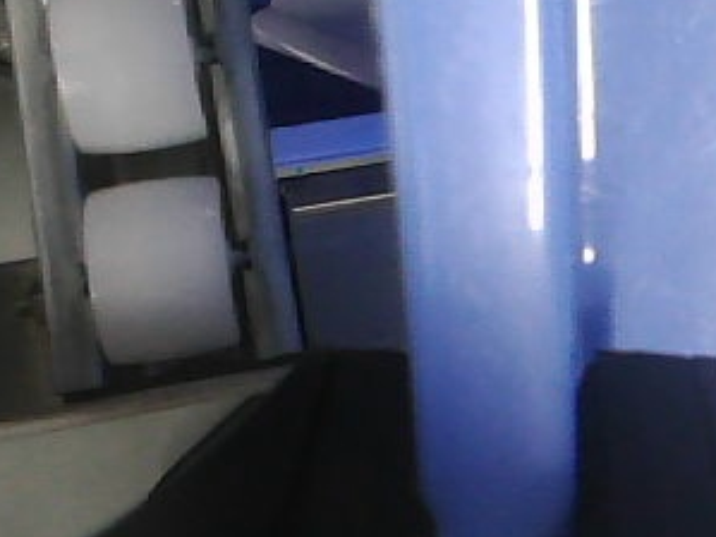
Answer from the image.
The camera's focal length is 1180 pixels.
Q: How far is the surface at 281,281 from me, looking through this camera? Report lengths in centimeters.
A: 22.2 centimeters
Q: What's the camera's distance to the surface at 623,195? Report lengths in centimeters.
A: 14.7 centimeters
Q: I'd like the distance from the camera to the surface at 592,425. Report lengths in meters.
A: 0.096 meters
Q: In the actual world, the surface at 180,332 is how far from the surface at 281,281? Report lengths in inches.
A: 0.8 inches
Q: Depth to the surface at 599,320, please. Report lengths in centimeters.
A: 15.0 centimeters
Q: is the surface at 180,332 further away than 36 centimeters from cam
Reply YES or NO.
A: NO
